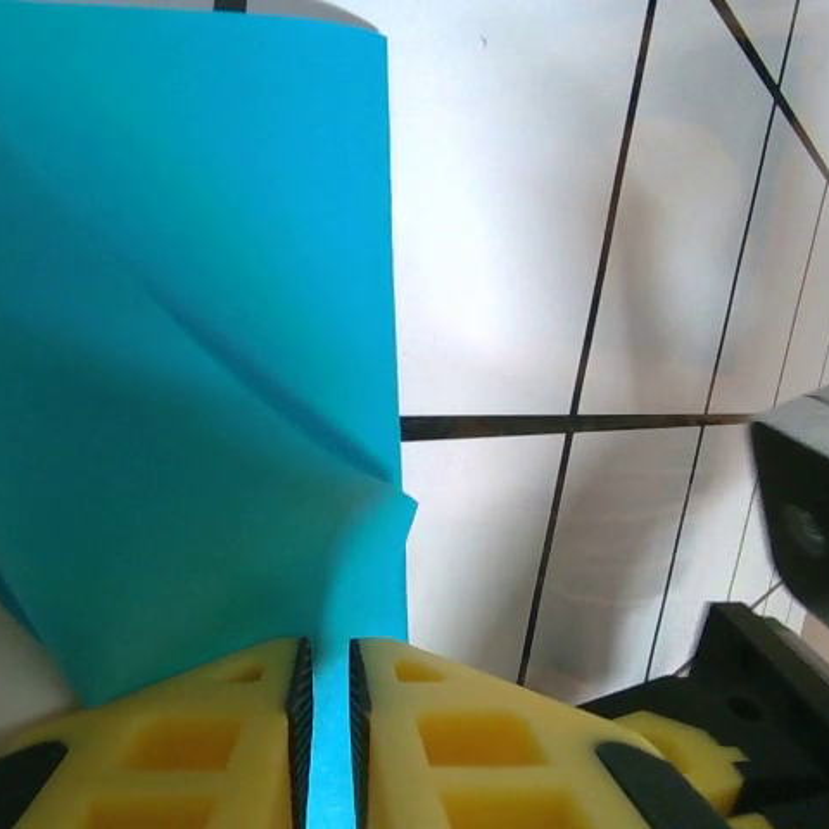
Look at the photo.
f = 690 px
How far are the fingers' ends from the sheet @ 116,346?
Measured from the fingertips, the sheet @ 116,346 is 5.4 centimetres away.
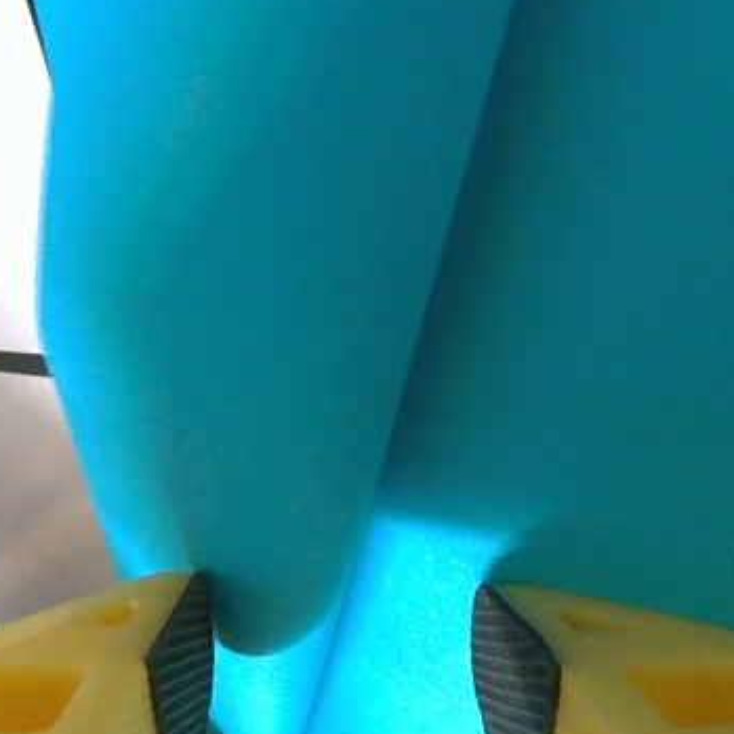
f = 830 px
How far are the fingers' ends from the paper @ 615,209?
Measured from the fingertips, the paper @ 615,209 is 5.4 centimetres away.
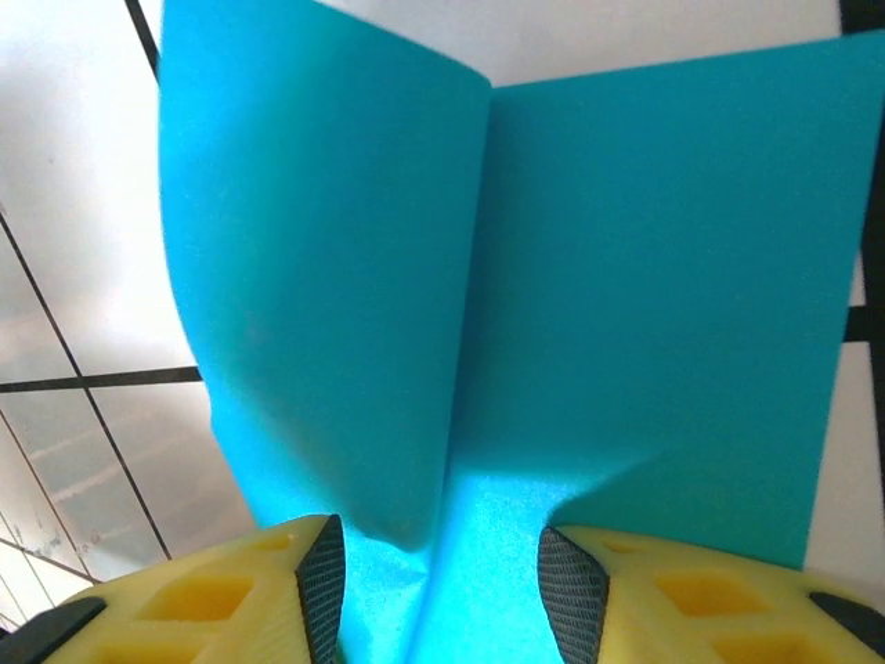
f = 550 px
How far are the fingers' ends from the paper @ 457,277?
Measured from the fingertips, the paper @ 457,277 is 4.6 centimetres away.
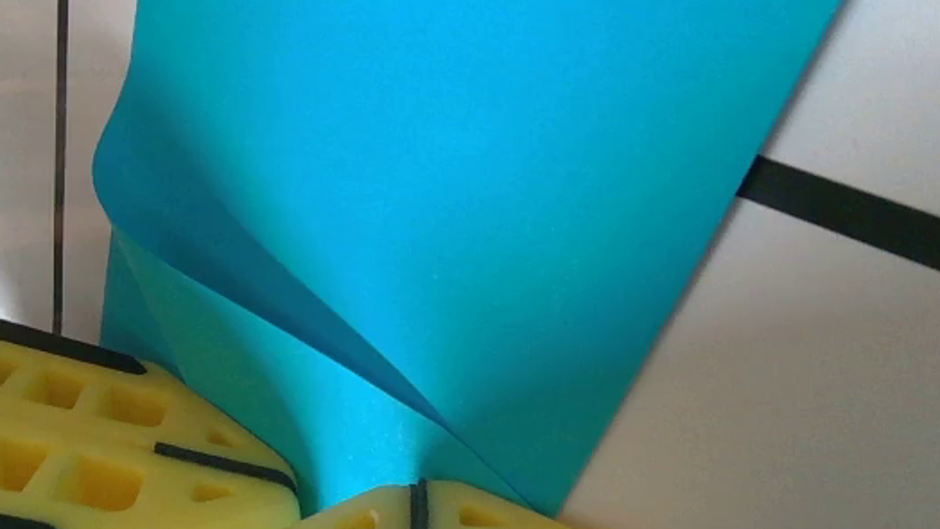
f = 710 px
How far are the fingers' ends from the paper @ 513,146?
Measured from the fingertips, the paper @ 513,146 is 5.1 centimetres away.
